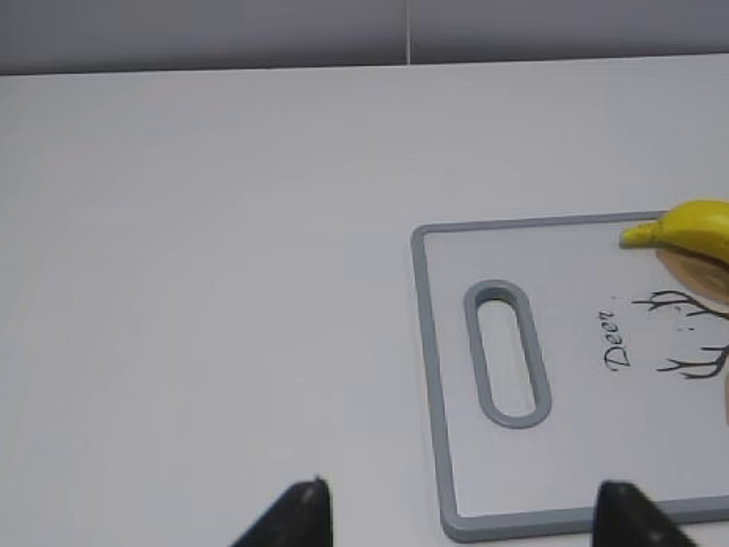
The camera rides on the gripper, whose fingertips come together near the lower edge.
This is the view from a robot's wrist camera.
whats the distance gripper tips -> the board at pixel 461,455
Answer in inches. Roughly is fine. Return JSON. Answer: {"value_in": 11}
